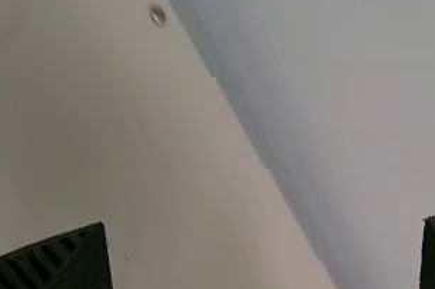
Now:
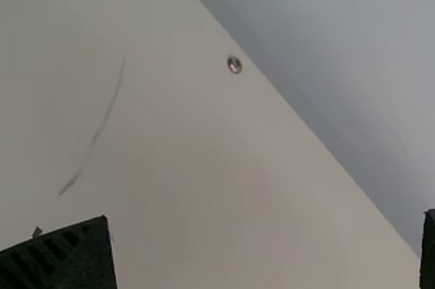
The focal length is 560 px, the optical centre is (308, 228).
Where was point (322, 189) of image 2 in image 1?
[228, 163]
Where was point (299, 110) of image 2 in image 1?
[217, 79]
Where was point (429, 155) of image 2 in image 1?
[339, 148]
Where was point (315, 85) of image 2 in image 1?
[238, 56]
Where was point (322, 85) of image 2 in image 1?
[245, 57]
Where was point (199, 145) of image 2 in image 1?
[106, 93]
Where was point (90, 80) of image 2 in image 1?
out of view
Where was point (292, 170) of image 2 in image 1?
[200, 138]
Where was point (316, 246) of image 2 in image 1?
[213, 220]
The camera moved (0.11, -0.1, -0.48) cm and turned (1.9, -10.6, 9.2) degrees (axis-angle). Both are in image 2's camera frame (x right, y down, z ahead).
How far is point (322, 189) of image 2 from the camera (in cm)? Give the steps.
Match in image 1: (228, 163)
Lens distortion: small
With the camera's turn undone = (228, 163) rotated by (-1.9, 10.6, -9.2) degrees = (324, 187)
Shift in x = 324 - 322 = 2 px, too small to triangulate
Estimated depth ≈ 49.8 cm
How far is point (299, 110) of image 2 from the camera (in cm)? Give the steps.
Match in image 1: (217, 79)
Lens distortion: small
With the camera's turn undone = (217, 79) rotated by (-1.9, 10.6, -9.2) degrees = (301, 109)
Shift in x = 301 - 299 = 2 px, too small to triangulate
Estimated depth ≈ 54.8 cm
